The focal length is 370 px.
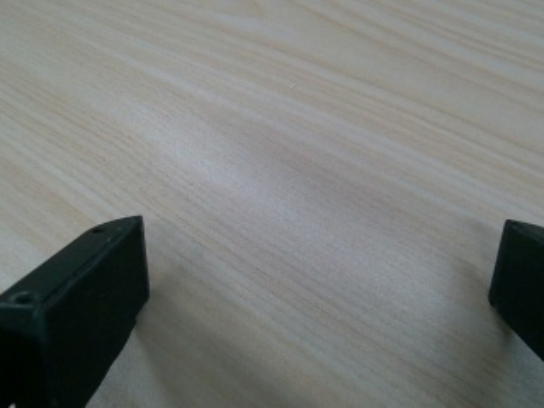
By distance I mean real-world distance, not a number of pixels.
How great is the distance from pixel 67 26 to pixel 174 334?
133mm

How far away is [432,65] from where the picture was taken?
0.451ft

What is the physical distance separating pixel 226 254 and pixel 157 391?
1.51 inches

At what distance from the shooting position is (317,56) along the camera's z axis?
0.141 meters

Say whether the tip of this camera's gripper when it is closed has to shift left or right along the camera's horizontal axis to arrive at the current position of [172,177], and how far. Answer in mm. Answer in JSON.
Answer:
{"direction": "left", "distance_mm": 43}

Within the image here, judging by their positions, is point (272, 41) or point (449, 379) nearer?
point (449, 379)

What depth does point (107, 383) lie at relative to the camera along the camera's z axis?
0.092 m

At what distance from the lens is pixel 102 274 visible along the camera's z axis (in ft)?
0.212

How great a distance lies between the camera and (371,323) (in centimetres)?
9.7

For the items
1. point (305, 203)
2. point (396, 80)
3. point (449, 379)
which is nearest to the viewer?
point (449, 379)

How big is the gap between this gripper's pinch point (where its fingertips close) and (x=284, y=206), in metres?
0.010

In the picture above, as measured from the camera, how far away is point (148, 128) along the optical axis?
0.127 metres

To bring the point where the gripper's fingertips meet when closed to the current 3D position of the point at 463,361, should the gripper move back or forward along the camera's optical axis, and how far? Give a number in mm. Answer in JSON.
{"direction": "back", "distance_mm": 20}

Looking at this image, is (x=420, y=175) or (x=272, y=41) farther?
(x=272, y=41)

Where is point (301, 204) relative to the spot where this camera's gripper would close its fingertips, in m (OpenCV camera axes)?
(-0.003, -0.006, 0.001)

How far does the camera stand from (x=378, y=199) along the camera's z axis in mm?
113

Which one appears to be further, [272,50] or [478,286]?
[272,50]

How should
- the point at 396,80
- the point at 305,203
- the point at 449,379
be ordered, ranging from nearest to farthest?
1. the point at 449,379
2. the point at 305,203
3. the point at 396,80

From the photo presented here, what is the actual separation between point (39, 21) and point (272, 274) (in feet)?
0.471

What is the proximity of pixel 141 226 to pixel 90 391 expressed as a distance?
0.031m

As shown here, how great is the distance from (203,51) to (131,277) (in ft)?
0.329

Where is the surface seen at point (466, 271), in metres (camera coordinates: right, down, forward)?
(0.055, 0.019, 0.102)

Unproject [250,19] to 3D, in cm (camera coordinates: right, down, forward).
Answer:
(-0.9, -7.5, 15.1)

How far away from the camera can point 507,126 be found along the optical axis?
0.124m

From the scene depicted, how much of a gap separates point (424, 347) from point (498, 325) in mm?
21

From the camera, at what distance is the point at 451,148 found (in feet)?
0.396

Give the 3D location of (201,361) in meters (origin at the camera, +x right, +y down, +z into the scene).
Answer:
(-0.018, 0.040, 0.094)
